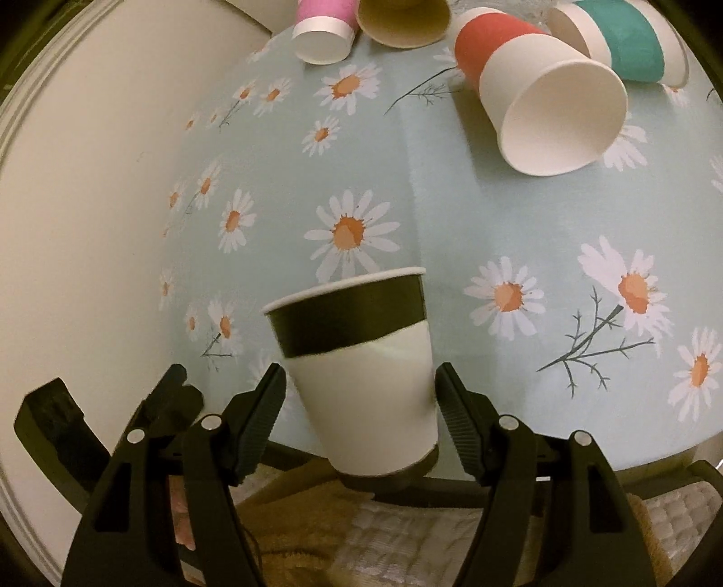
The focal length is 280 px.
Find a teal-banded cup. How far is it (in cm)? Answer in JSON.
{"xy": [355, 343], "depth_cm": 8.8}
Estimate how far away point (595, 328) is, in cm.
9.9
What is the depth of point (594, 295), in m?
0.100
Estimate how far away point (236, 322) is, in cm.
22.8
